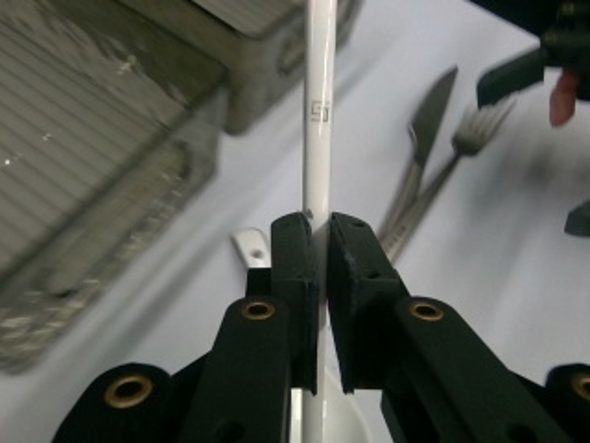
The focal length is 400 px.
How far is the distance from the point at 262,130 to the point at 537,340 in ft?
0.698

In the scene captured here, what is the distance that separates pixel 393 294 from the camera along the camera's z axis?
2.92 inches

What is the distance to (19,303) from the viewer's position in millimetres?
137

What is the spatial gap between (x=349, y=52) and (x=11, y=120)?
0.794ft

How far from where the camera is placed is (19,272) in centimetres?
12.5

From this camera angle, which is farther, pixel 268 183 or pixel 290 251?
pixel 268 183

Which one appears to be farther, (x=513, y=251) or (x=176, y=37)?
(x=513, y=251)

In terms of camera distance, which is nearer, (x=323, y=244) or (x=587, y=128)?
(x=323, y=244)

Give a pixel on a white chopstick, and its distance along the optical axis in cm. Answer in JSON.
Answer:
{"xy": [319, 111], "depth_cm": 9.1}

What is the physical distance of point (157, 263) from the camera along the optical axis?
8.33 inches

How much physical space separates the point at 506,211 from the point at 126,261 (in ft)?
0.806

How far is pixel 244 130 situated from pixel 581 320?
0.794 feet

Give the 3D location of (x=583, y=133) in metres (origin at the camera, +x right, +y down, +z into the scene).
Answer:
(0.237, -0.072, 0.334)

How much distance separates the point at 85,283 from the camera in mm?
175

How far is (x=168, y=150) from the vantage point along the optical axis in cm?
16.6

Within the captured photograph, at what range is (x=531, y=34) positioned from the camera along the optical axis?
0.390 meters

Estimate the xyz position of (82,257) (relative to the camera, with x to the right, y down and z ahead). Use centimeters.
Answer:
(-8.5, 1.4, 15.6)

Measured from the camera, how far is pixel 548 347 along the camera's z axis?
238 millimetres
